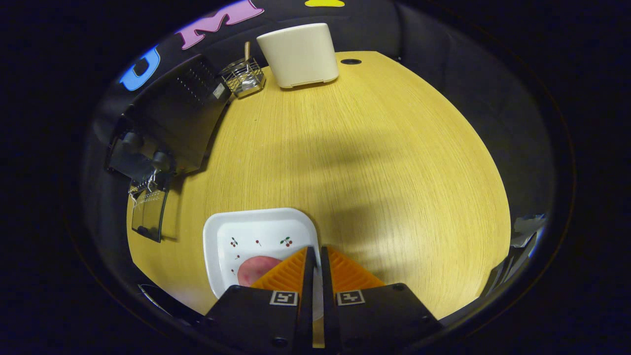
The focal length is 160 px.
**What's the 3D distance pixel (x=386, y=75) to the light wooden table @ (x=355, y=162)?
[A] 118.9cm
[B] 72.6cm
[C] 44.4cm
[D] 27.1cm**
[D] 27.1cm

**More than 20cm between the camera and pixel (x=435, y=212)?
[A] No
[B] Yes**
[A] No

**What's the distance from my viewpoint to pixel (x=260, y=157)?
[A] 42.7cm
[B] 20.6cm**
[B] 20.6cm

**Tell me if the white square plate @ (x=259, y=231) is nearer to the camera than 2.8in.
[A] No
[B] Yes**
[A] No

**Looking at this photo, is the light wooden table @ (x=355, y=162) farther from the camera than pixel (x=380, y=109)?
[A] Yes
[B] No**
[B] No

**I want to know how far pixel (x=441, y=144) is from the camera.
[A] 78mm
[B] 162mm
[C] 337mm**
[B] 162mm

